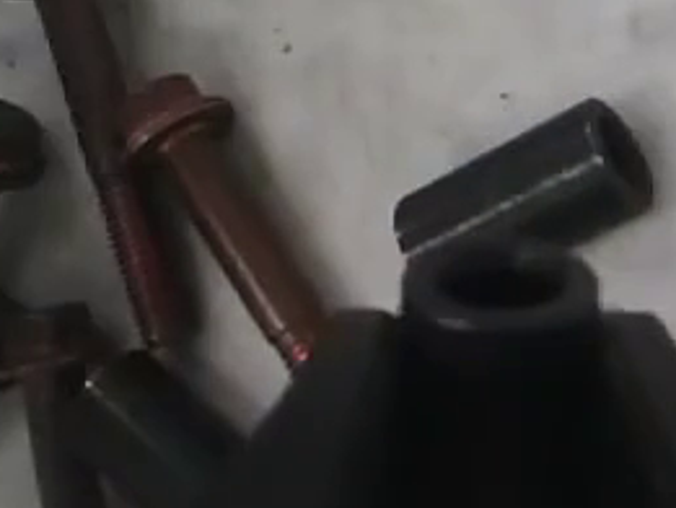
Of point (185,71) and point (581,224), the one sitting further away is point (185,71).
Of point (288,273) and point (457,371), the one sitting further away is point (288,273).
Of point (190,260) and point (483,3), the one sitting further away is point (190,260).
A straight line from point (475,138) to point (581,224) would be 2.7 centimeters long.
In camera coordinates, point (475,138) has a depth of 19.2 centimeters.
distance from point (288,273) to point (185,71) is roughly 4.2 centimeters
